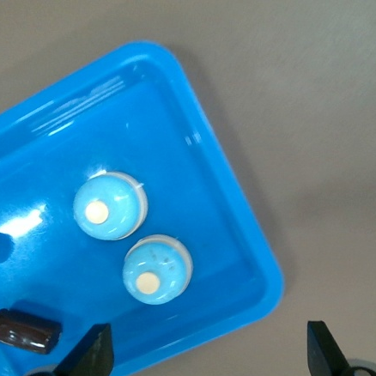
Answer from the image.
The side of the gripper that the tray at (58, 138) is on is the left.
